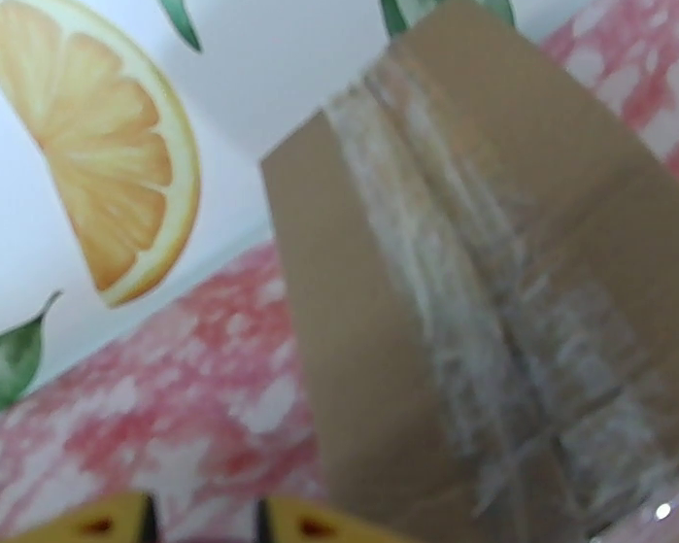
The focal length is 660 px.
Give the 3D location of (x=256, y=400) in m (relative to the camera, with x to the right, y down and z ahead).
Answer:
(-0.058, 0.094, 0.463)

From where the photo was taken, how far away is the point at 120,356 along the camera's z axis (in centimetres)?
60.8

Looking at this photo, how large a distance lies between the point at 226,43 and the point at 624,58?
0.986 ft

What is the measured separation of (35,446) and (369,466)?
56.0 cm

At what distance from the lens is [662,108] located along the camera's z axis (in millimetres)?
371

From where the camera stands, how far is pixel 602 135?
0.19m

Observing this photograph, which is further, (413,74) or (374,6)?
(374,6)

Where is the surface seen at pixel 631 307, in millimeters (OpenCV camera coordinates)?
(76, 11, 152)

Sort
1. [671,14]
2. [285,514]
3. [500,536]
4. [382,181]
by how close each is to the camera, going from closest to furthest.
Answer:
[285,514] → [500,536] → [382,181] → [671,14]

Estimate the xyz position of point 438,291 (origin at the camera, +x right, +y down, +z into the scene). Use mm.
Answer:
(30, 6, 193)

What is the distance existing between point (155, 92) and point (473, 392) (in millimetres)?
400

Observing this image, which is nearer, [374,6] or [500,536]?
[500,536]

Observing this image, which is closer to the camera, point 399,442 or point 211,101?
point 399,442

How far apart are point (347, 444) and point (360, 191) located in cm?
9.9

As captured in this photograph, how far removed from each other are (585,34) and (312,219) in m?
0.33

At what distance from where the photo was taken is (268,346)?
0.49m

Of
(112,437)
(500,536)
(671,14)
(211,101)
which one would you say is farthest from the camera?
(112,437)

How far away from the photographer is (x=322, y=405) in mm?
200

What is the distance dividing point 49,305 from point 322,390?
1.689ft

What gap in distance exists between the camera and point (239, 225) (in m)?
0.59

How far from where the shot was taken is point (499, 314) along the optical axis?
17.6cm

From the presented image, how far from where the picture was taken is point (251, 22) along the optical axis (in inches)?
17.91

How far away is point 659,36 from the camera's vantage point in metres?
0.40
